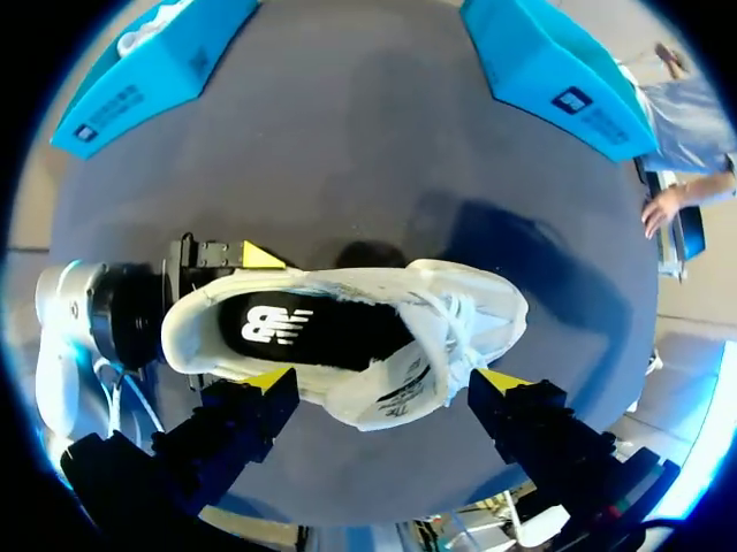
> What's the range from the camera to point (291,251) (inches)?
8.4
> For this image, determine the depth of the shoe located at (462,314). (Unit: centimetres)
15.9
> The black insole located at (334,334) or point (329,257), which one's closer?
black insole located at (334,334)
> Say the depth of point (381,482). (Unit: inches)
9.3
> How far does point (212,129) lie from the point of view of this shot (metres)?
0.188
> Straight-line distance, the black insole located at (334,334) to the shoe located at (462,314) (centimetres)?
9.9
